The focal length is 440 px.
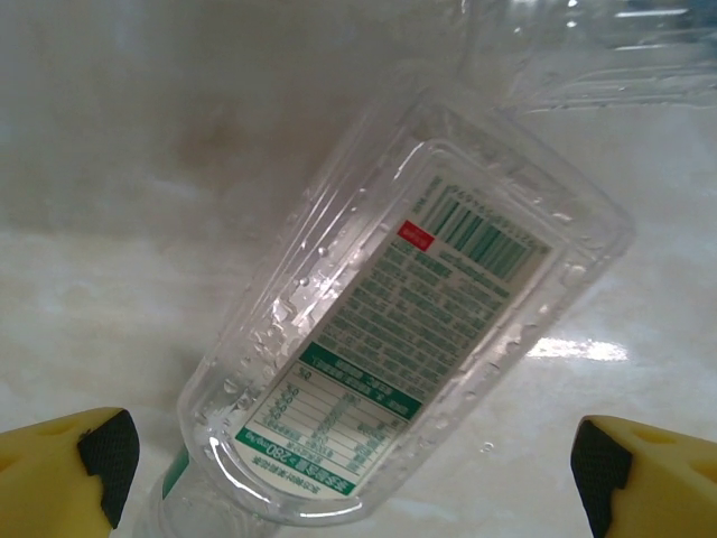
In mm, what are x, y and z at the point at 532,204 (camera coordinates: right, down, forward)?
(32, -12, 76)

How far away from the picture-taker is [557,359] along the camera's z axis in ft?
0.506

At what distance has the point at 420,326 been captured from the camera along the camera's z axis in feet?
0.271

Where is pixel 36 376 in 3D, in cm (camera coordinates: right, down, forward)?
(-11.5, 3.8, 15.9)

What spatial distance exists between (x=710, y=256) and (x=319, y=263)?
0.445 feet

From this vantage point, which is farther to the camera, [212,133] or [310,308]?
[212,133]

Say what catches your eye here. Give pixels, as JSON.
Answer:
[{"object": "clear green-labelled bottle", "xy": [415, 336]}]

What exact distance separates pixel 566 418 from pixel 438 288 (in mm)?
117

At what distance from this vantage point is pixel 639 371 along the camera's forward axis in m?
0.156

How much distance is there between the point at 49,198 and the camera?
13.8cm

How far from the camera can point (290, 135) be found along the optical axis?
130 millimetres

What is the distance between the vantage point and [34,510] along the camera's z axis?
0.217ft

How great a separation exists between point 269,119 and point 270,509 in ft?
0.342

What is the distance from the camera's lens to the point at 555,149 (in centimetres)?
13.1

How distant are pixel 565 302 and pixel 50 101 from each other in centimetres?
17.1

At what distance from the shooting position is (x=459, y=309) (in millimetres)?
81

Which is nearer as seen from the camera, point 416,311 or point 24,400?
point 416,311

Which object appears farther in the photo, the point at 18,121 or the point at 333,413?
the point at 18,121
